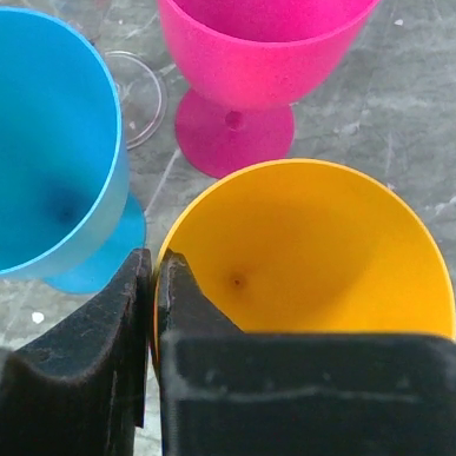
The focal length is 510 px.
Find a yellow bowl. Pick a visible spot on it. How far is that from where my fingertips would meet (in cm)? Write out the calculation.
Where the fingertips would meet: pixel (158, 268), depth ≈ 14.9 cm
Yellow bowl: pixel (310, 250), depth ≈ 17.4 cm
Forward = object depth − fingertip depth = 17.4 − 14.9 = 2.5 cm
Right of the fingertips ≈ 5.0 cm
Down from the fingertips ≈ -0.3 cm
Distance = √(forward² + right² + down²) = √(2.5² + 5.0² + (-0.3)²) = 5.6 cm
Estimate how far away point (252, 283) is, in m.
0.20
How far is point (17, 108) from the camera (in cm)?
20.4
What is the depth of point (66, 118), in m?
0.21
